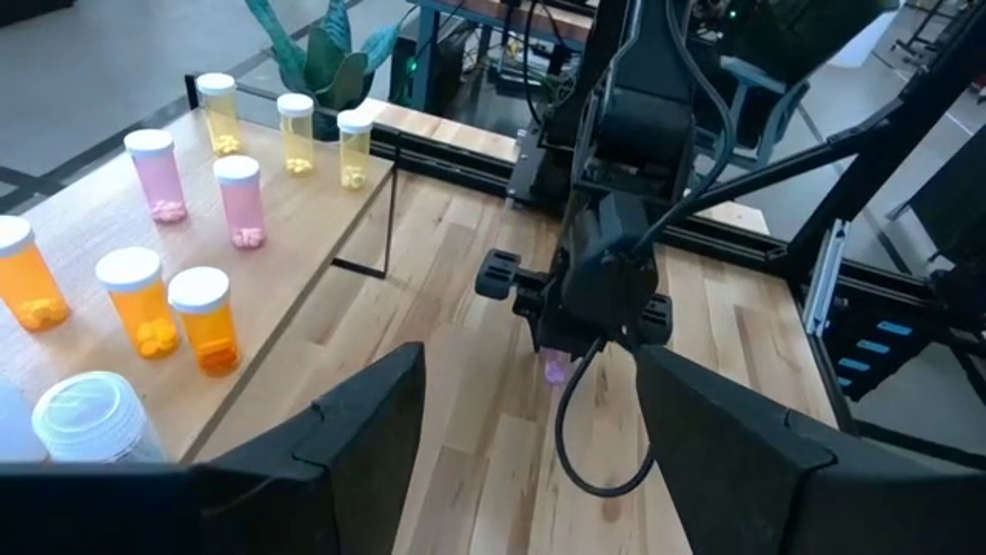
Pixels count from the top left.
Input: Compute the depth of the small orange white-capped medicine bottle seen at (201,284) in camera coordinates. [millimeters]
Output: Depth: 246 mm.
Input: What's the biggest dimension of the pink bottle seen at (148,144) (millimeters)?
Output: Estimated 63 mm.
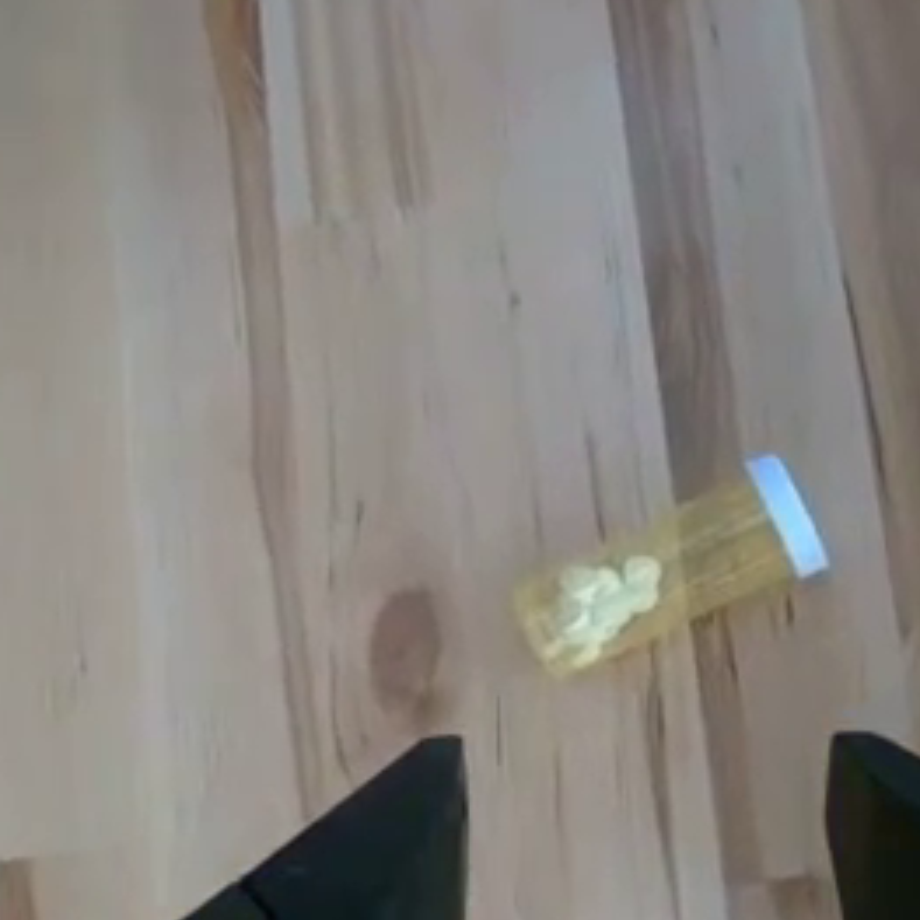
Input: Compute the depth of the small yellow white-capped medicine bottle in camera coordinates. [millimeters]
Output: Depth: 248 mm.
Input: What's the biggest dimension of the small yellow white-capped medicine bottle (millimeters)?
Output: Estimated 67 mm.
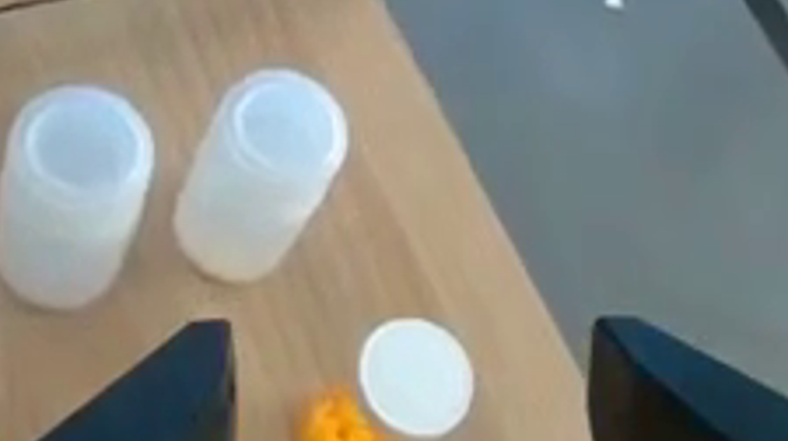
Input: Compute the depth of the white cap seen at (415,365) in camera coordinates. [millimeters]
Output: Depth: 243 mm.
